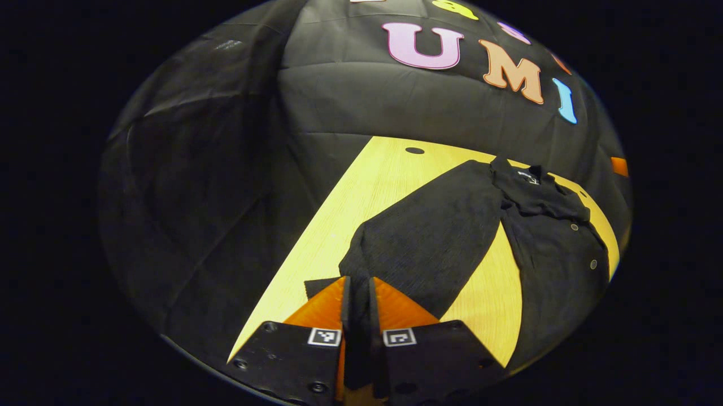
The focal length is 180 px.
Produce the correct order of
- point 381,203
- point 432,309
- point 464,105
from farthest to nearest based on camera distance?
point 464,105 > point 381,203 > point 432,309

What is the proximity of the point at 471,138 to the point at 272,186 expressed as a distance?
2.590ft

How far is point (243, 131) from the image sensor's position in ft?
1.298

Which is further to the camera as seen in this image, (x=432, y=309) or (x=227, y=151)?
(x=227, y=151)

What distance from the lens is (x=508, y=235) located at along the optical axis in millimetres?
194

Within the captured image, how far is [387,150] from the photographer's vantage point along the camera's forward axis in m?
0.475

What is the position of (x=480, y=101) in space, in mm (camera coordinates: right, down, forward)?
(440, -438, 435)

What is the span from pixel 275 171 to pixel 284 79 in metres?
0.456

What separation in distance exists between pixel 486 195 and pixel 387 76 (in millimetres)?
555

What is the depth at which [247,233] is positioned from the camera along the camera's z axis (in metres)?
0.466

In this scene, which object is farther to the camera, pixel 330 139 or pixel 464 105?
pixel 330 139

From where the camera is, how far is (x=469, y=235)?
19.4cm

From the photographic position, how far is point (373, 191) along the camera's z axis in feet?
0.933

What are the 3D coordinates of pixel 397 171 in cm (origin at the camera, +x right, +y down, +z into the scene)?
(7.5, -8.0, 35.5)

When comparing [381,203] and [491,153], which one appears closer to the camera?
[381,203]

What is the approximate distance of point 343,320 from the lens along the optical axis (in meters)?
0.076

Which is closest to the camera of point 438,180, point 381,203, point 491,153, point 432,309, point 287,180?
point 432,309

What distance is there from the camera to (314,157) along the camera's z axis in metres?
0.736

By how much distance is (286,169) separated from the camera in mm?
709

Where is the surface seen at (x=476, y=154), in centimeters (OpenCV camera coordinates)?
(40.0, -20.1, 50.6)

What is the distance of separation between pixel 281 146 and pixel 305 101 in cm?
23.6

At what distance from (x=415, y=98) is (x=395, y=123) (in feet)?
0.454

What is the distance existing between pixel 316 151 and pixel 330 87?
1.049 ft
